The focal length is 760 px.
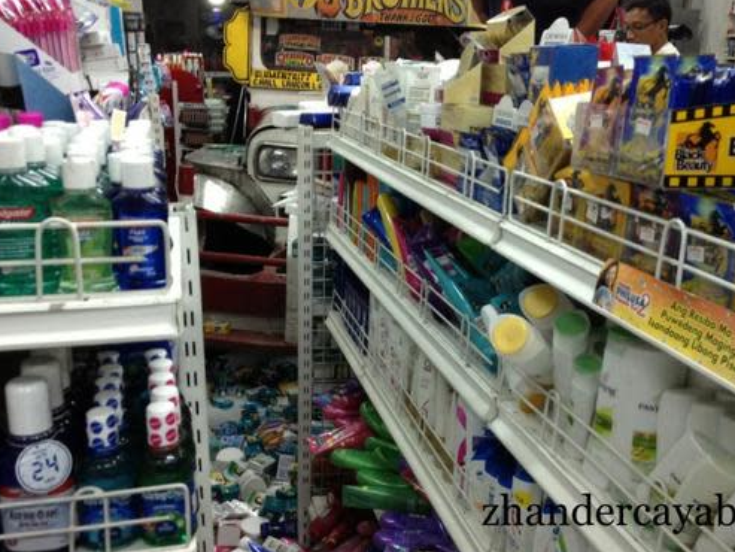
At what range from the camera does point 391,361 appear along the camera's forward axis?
202cm

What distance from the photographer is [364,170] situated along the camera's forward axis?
7.36 feet

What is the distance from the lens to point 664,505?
2.95ft

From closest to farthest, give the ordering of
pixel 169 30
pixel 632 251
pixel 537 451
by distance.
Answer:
pixel 632 251
pixel 537 451
pixel 169 30

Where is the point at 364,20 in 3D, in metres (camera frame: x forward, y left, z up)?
(5.14, 0.02, 1.72)

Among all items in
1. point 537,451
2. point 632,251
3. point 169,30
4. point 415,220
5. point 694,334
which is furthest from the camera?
point 169,30

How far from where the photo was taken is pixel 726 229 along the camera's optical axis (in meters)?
0.82

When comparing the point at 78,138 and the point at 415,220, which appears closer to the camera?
the point at 78,138

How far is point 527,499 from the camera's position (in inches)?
49.9

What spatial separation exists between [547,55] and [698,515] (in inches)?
31.2

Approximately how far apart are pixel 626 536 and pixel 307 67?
15.0 feet

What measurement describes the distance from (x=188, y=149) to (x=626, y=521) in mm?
5512

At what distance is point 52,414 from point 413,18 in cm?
456

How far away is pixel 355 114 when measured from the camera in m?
2.25

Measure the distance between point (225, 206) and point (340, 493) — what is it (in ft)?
6.65

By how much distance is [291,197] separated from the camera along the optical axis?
11.3 ft

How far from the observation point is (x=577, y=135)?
1.09m

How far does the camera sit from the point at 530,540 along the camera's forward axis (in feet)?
4.15

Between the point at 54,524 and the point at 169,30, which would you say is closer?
the point at 54,524

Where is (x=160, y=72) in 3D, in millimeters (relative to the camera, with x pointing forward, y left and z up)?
(4781, 1282, 1262)

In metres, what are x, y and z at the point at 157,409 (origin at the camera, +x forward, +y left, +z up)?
(1.07, 0.29, -0.18)

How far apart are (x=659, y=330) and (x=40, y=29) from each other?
1870 mm

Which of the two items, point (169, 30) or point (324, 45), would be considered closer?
point (324, 45)
